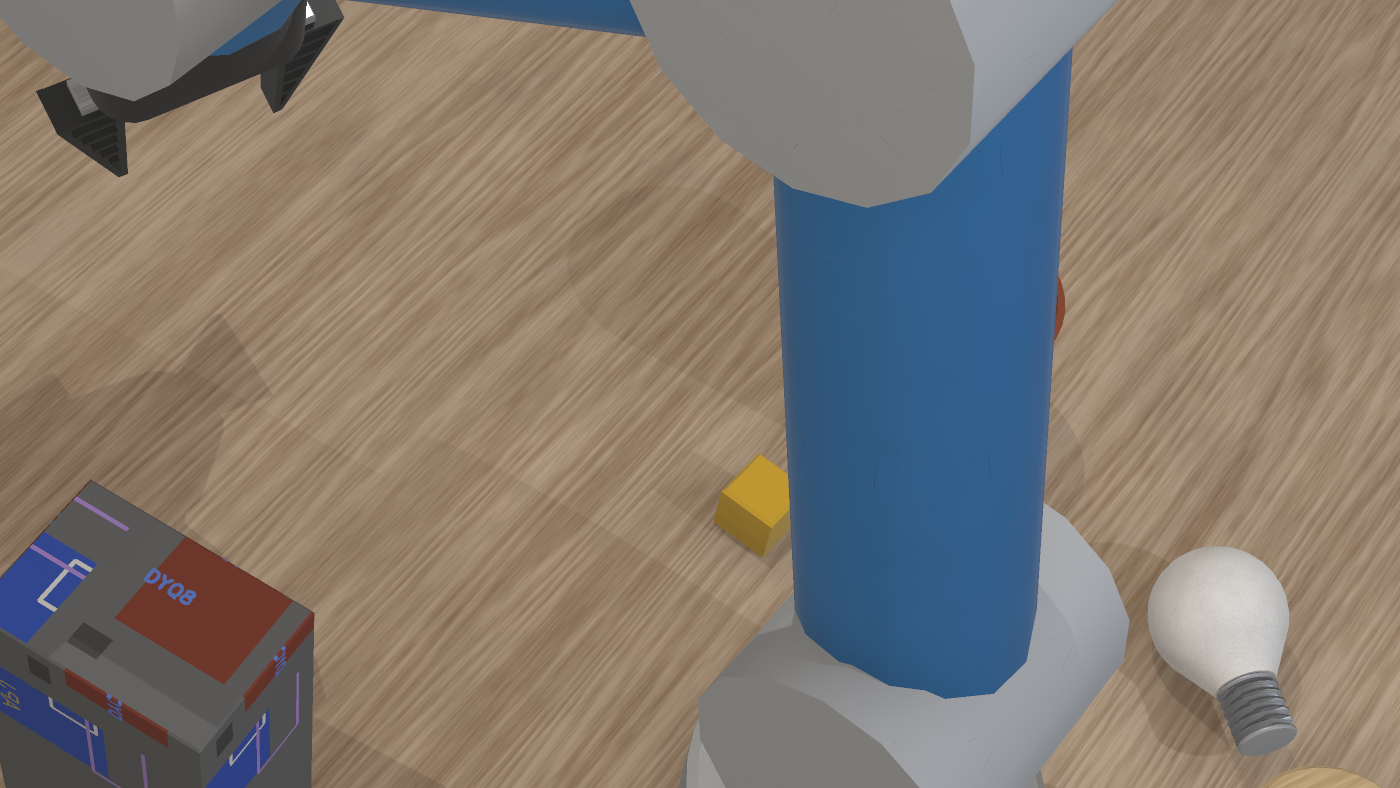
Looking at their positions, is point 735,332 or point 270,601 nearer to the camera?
point 270,601

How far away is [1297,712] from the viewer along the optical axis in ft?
3.414

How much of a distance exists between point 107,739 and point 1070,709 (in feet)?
1.092

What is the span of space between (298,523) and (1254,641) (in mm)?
398

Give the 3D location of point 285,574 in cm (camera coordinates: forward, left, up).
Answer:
(101.2, 17.1, -7.5)

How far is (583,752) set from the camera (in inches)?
38.74

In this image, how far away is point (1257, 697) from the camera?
996 mm

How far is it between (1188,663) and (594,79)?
40.9 centimetres

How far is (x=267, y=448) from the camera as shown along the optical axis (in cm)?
104.6

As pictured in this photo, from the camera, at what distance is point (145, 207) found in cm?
111.1

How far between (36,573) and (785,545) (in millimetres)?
356

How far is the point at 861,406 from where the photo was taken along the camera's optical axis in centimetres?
72.9

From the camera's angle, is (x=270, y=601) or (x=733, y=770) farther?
(x=733, y=770)

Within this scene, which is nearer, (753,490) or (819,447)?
(819,447)

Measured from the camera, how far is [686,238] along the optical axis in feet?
3.754

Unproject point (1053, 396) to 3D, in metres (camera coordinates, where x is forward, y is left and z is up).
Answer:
(1.120, -0.161, -0.001)

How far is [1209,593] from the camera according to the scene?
3.291 ft
